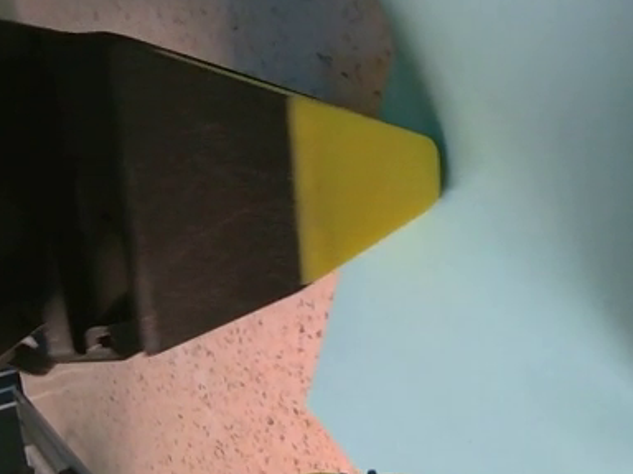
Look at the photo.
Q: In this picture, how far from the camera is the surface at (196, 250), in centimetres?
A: 12.2
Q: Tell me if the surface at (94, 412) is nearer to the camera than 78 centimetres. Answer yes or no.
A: Yes
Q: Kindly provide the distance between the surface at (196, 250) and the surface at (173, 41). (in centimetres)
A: 14.4
